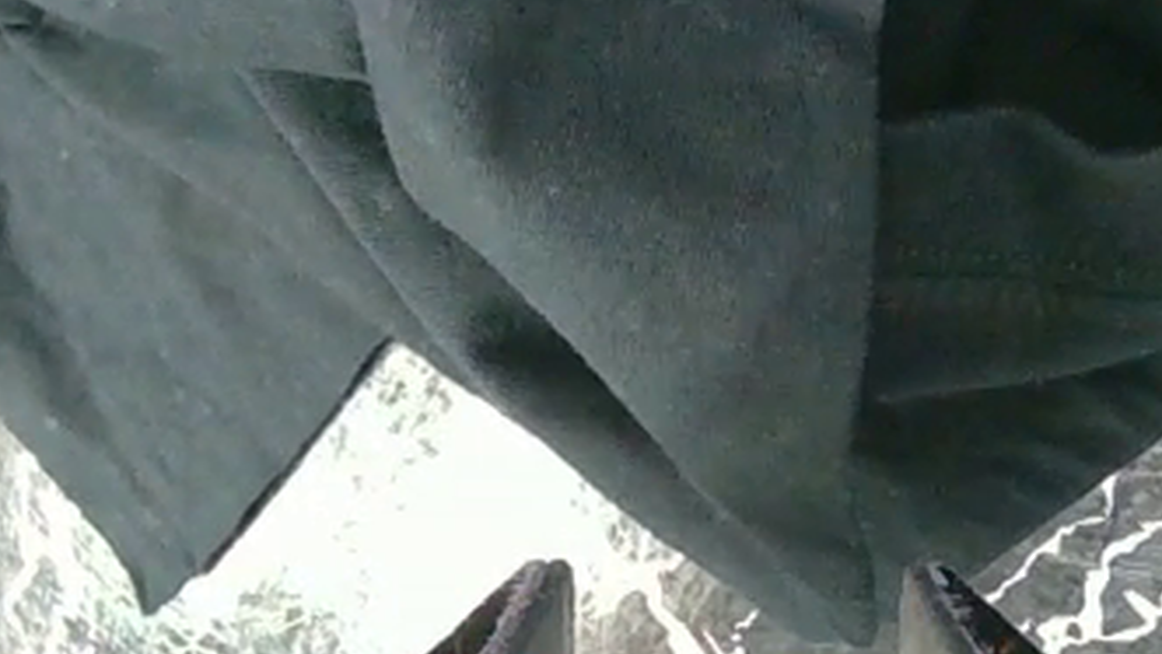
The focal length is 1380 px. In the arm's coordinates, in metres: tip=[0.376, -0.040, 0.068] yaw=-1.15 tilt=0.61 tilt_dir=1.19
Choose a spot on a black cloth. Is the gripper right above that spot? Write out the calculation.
Black cloth: at (831, 22)
Spot straight below the gripper: (773, 546)
Offset right in the image ≈ 0.004 m
Offset up in the image ≈ 0.058 m
Image right, in the arm's axes = (cos(yaw), sin(yaw)) = (cos(-1.15), sin(-1.15)) = (0.408, -0.913)
Image up, in the arm's axes = (-sin(yaw), cos(yaw)) = (0.913, 0.408)
Move = offset right × image right + offset up × image up = 0.004 × (0.408, -0.913) + 0.058 × (0.913, 0.408) = (0.055, 0.020) m
Target = tip + move = (0.376, -0.040) + (0.055, 0.020) = (0.431, -0.020) m
Length of the move = √(0.055² + 0.020²) = 0.059 m
Lined up (within 0.02 m)? 0.059 ≥ 0.02, so no
